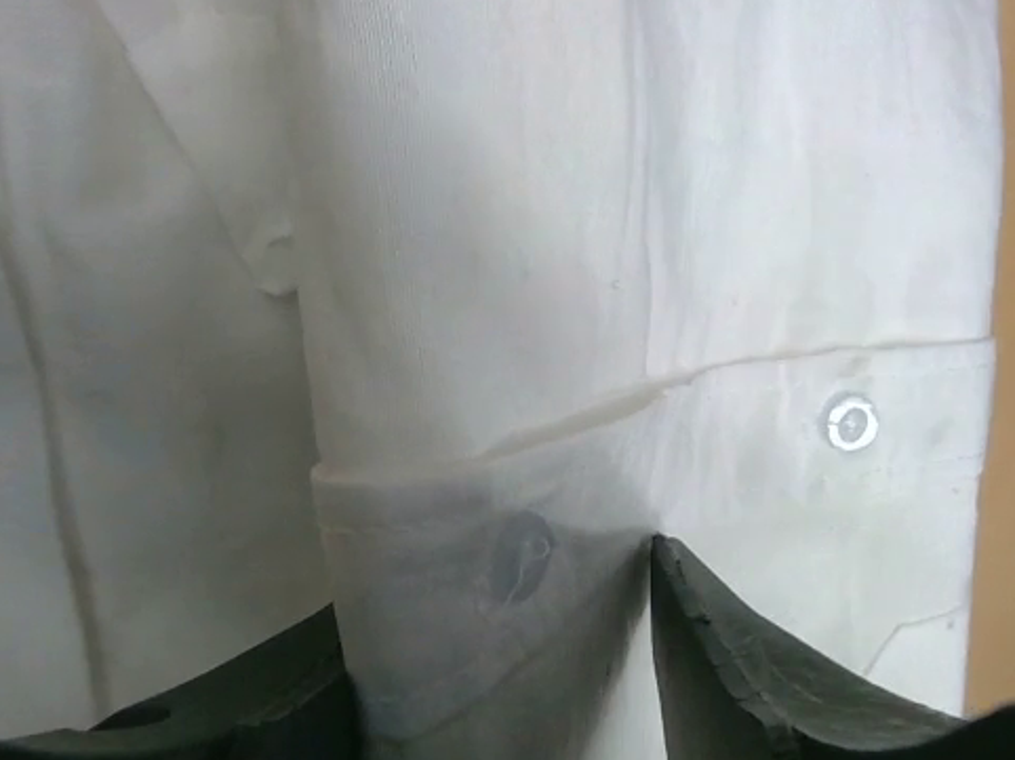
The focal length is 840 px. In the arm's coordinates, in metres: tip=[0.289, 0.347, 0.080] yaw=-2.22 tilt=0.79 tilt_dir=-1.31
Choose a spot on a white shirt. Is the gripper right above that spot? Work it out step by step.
White shirt: pixel (613, 228)
Spot straight below the gripper: (543, 562)
Gap right in the image ≈ 0.018 m
Gap up in the image ≈ 0.058 m
Image right, in the arm's axes = (cos(yaw), sin(yaw)) = (cos(-2.22), sin(-2.22)) = (-0.605, -0.797)
Image up, in the arm's axes = (-sin(yaw), cos(yaw)) = (0.797, -0.605)
Move = gap right · image right + gap up · image up = 0.018 · (-0.605, -0.797) + 0.058 · (0.797, -0.605) = (0.035, -0.049) m
Goal = tip + move = (0.289, 0.347) + (0.035, -0.049) = (0.324, 0.298) m
Length of the move = √(0.035² + (-0.049)²) = 0.060 m
Lined up (within 0.02 m)? 0.060 ≥ 0.02, so no
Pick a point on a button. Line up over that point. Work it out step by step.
Button: pixel (851, 417)
Spot straight below the gripper: (543, 562)
Gap right in the image ≈ 0.079 m
Gap up in the image ≈ 0.015 m
Image right, in the arm's axes = (cos(yaw), sin(yaw)) = (cos(-2.22), sin(-2.22)) = (-0.605, -0.797)
Image up, in the arm's axes = (-sin(yaw), cos(yaw)) = (0.797, -0.605)
Move = gap right · image right + gap up · image up = 0.079 · (-0.605, -0.797) + 0.015 · (0.797, -0.605) = (-0.036, -0.072) m
Goal = tip + move = (0.289, 0.347) + (-0.036, -0.072) = (0.253, 0.275) m
Length of the move = √((-0.036)² + (-0.072)²) = 0.080 m
Lined up before the move (within 0.02 m)? 0.080 ≥ 0.02, so no
